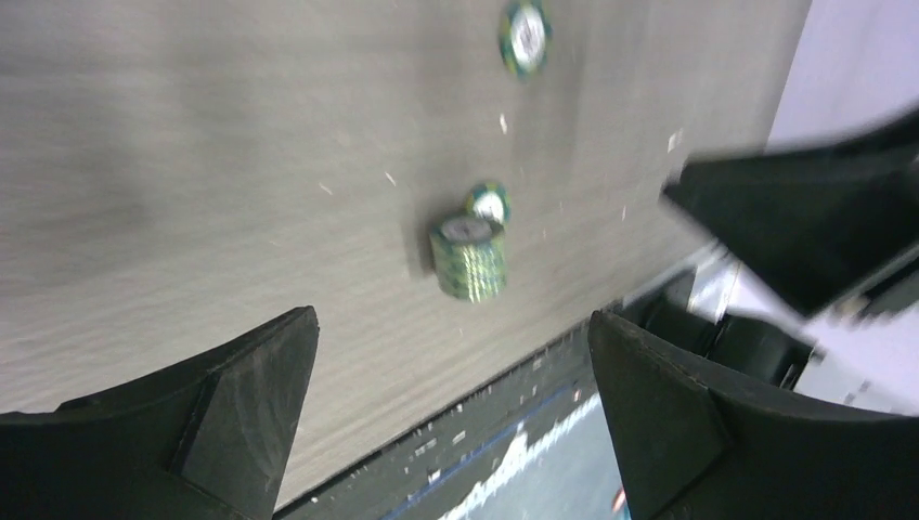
From the tips of the fingers, how far is it to the green-rimmed round poker chip at pixel (x=525, y=33) (meters)?
Answer: About 0.179 m.
